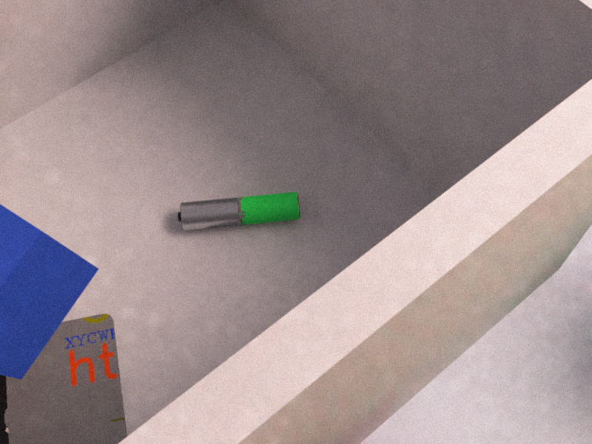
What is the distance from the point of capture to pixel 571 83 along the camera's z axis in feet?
0.668

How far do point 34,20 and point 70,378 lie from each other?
13.2cm

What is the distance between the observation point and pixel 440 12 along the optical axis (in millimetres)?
230

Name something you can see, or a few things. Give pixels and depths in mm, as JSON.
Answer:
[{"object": "battery", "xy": [239, 211], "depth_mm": 279}]

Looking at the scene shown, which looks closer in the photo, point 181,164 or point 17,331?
point 17,331

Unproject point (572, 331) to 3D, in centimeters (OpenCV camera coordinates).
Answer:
(9.9, 3.9, 27.1)

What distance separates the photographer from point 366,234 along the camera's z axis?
0.286 metres

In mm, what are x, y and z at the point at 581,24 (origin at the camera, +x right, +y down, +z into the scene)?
(71, -50, 189)

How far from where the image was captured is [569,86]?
20.5cm

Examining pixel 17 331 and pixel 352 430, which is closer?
pixel 17 331

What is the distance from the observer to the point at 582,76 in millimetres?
199

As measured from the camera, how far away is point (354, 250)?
0.282 meters

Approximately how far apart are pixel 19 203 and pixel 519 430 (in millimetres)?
200

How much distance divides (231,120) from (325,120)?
0.126 feet

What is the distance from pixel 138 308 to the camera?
10.63 inches

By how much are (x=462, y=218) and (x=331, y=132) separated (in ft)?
0.522

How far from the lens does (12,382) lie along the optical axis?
0.838 ft

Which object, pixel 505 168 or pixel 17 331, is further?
pixel 17 331
